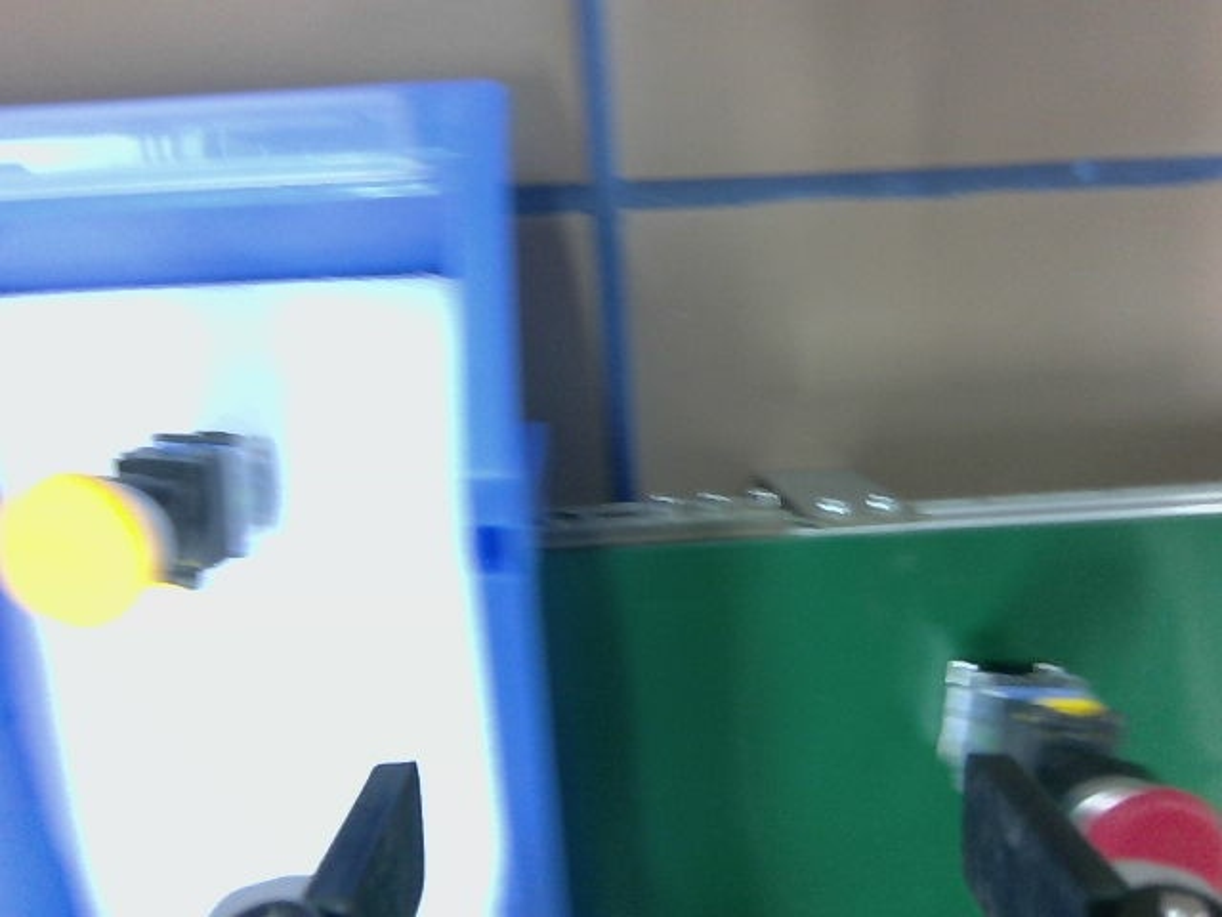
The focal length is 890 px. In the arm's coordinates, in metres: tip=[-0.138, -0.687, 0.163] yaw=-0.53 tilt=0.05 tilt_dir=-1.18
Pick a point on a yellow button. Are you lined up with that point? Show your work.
Yellow button: pixel (83, 539)
Where the gripper would land: (647, 613)
Gap right in the image: about -0.137 m
Gap up in the image: about 0.034 m
Image right, in the arm's axes = (cos(yaw), sin(yaw)) = (cos(-0.53), sin(-0.53)) = (0.863, -0.506)
Image up, in the arm's axes = (-sin(yaw), cos(yaw)) = (0.506, 0.863)
Move = gap right * image right + gap up * image up = -0.137 * (0.863, -0.506) + 0.034 * (0.506, 0.863) = (-0.101, 0.099) m
Target = tip + move = (-0.138, -0.687) + (-0.101, 0.099) = (-0.239, -0.588) m
Length of the move = sqrt((-0.101)^2 + 0.099^2) = 0.141 m
Lined up (within 0.02 m)? 0.141 >= 0.02, so no
